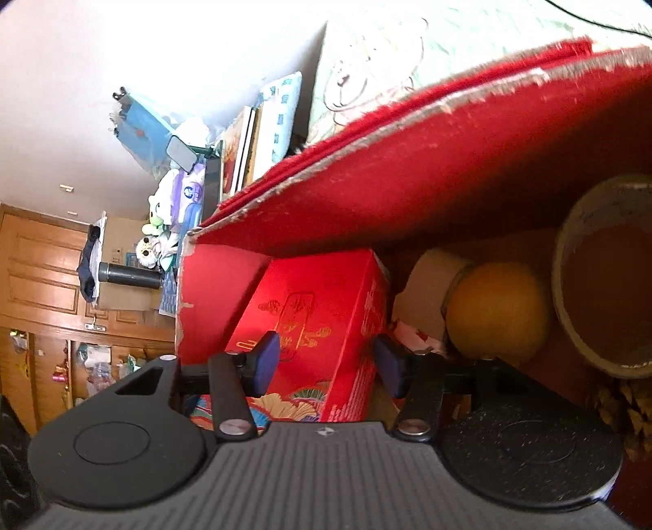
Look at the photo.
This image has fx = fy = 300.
need distance the spot at pixel (322, 10) to the spot at pixel (193, 115)
(Unit: mm) Use a full sentence.
Between the spot at pixel (322, 10) and the spot at pixel (193, 115), the distance is 402 mm.
Camera-to-spot at pixel (186, 164) range, in mm? Use a full sentence.
The depth of the spot at pixel (186, 164) is 571 mm.
Check the photo: how much farther is the spot at pixel (108, 267) than the spot at pixel (322, 10), in mm? Use a full sentence.
The depth of the spot at pixel (108, 267) exceeds that of the spot at pixel (322, 10) by 332 mm.
Please determine how far apart the spot at pixel (135, 94) and the spot at pixel (409, 66) are. (Unit: mm) Reply in plain English.
Straight-line distance, the spot at pixel (135, 94) to the spot at pixel (409, 66): 622 mm.
Which is farther away in this picture, the spot at pixel (193, 115) or the spot at pixel (409, 66)? Use a full sentence.
Of the two, the spot at pixel (193, 115) and the spot at pixel (409, 66), the farther is the spot at pixel (193, 115).
